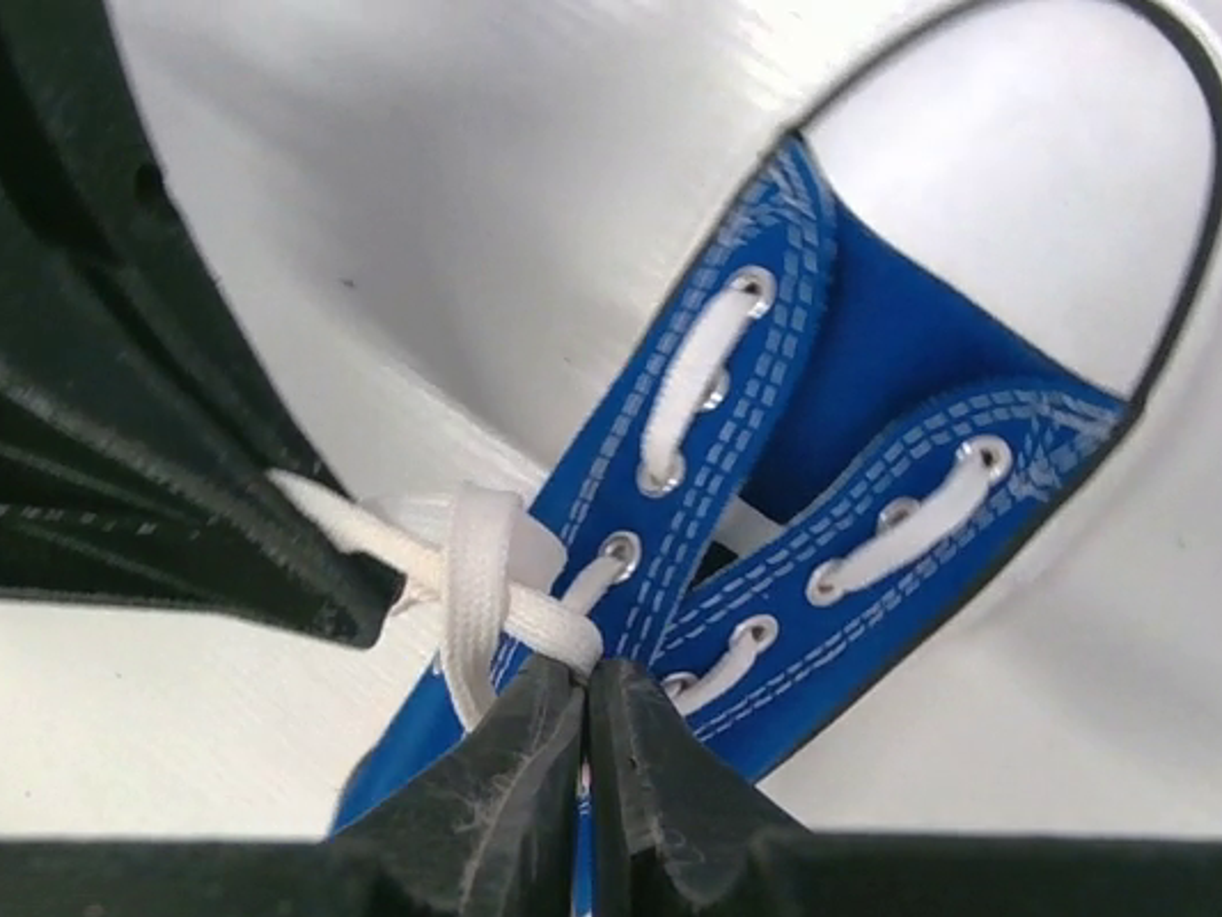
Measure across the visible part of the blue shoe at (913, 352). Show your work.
Physical span: about 7.8 cm
Edge pixels: (738, 197), (1075, 495)
Span in the image = sqrt((1075 - 738)^2 + (495 - 197)^2) = 450 px
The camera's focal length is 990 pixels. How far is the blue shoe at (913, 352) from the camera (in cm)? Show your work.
Depth = focal length * physical span / span in the image = 990 * 7.8 / 450 = 17.2 cm
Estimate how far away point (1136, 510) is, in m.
0.193
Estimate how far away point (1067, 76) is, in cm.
17.8
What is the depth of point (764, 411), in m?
0.168
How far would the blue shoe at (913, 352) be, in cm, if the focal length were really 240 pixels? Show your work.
Depth = focal length * physical span / span in the image = 240 * 7.8 / 450 = 4.2 cm
